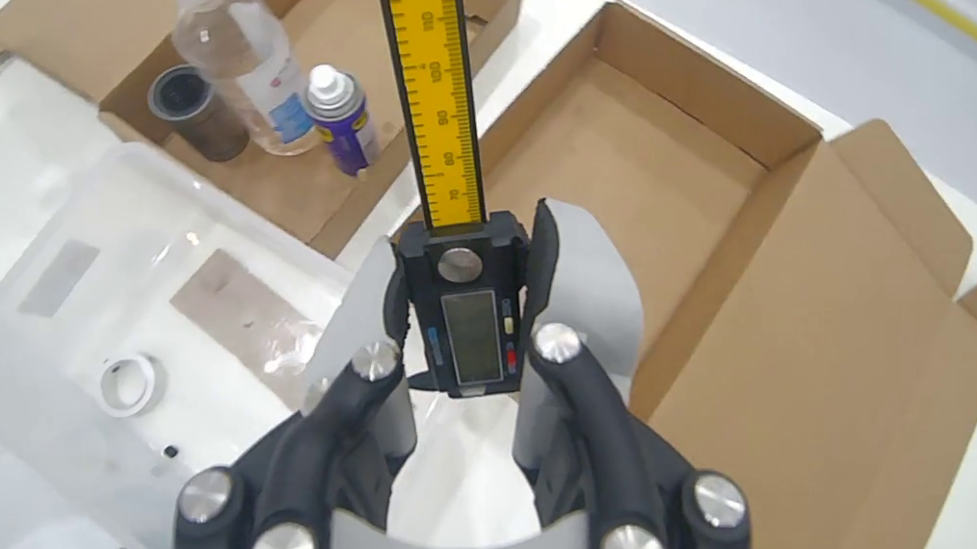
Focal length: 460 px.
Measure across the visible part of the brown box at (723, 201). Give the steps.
Real span ≈ 51.1 cm
Endpoints: (602, 10), (931, 526)
Span in the image = √((931 − 602)² + (526 − 10)²) = 612 px
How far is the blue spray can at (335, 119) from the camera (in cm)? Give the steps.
Real span ≈ 4.0 cm
Endpoints: (316, 128), (366, 107)
Span in the image = √((366 − 316)² + (128 − 107)²) = 54 px
Depth = focal length × real span / span in the image = 460 × 4.0 / 54 = 34.1 cm
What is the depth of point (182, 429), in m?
0.349
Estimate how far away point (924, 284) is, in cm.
38.0
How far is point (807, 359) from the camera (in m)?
0.334
